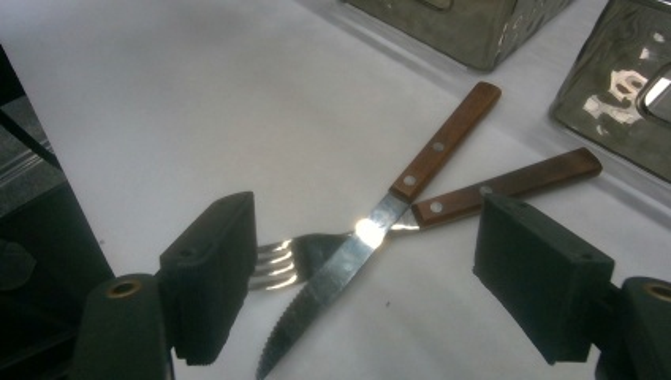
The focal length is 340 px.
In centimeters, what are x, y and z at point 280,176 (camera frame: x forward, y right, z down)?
(20.4, -3.2, -0.9)

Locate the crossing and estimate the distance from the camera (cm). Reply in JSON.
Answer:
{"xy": [377, 265], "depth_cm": 17.0}

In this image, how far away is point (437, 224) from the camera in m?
0.173

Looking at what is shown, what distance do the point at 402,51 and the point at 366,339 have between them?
7.64 inches

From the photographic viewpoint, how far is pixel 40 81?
27.9 centimetres

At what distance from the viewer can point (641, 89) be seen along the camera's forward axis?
15.4 cm

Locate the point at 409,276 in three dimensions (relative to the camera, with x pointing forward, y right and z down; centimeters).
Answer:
(16.6, 3.6, 4.1)

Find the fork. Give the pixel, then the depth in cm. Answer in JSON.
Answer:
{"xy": [507, 184], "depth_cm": 17.5}

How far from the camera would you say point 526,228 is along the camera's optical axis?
0.077 m

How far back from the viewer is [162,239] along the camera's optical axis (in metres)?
0.192

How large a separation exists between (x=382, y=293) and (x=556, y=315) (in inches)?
3.90

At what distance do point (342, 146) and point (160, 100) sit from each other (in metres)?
0.144

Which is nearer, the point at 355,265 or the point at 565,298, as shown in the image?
the point at 565,298

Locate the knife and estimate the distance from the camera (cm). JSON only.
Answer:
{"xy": [412, 179], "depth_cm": 18.1}

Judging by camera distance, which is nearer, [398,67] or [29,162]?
[398,67]

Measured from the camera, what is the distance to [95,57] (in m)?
0.286

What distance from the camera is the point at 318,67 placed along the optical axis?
0.812ft

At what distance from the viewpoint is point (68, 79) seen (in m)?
0.275

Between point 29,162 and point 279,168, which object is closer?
point 279,168

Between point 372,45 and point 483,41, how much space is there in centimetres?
8.0
